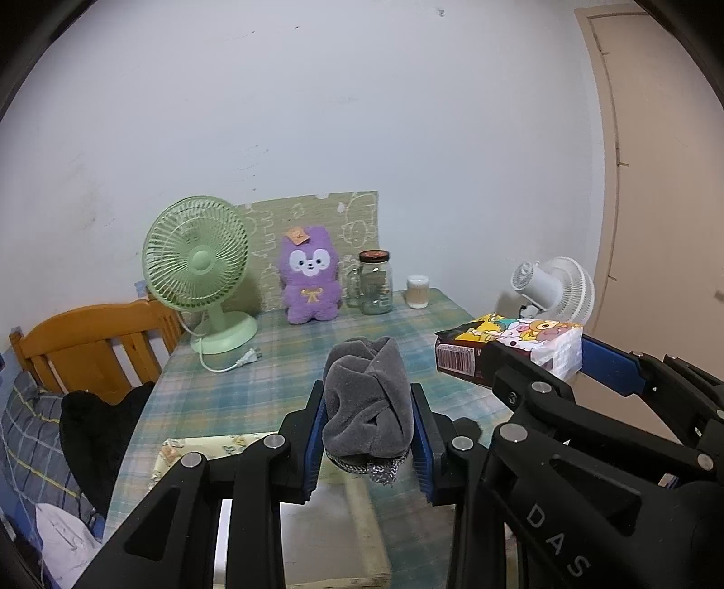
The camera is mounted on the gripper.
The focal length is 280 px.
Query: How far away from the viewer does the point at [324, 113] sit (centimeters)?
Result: 53.3 cm.
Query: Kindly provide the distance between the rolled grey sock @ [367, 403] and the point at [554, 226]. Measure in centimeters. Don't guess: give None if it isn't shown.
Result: 111.0 cm.
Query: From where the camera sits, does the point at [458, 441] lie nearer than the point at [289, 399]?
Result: Yes.
